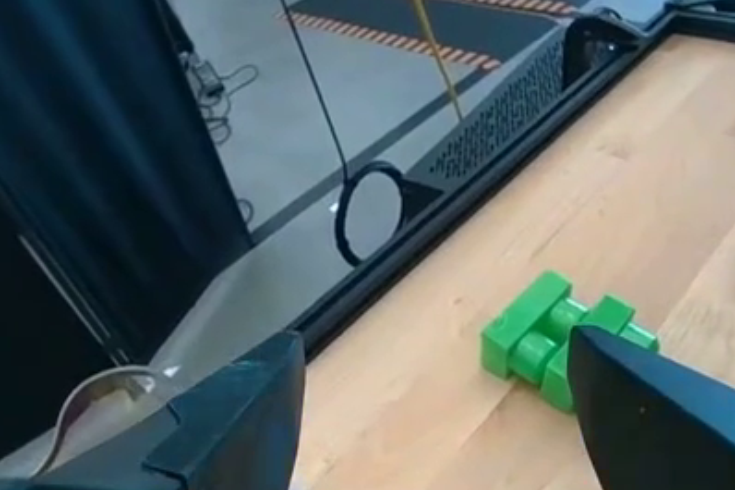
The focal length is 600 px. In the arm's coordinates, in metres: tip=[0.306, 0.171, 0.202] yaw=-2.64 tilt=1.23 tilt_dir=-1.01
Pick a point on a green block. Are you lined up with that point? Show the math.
Green block: at (549, 333)
Where the gripper would land if it went straight down: below the image
Offset right in the image ≈ 0.061 m
Offset up in the image ≈ 0.167 m
Image right, in the arm's axes = (cos(yaw), sin(yaw)) = (cos(-2.64), sin(-2.64)) = (-0.877, -0.481)
Image up, in the arm's axes = (-sin(yaw), cos(yaw)) = (0.481, -0.877)
Move = offset right * image right + offset up * image up = 0.061 * (-0.877, -0.481) + 0.167 * (0.481, -0.877) = (0.027, -0.176) m
New position = tip + move = (0.306, 0.171) + (0.027, -0.176) = (0.333, -0.005) m
Length of the move = sqrt(0.027^2 + (-0.176)^2) = 0.178 m
Lined up (within 0.02 m)? 0.178 >= 0.02, so no
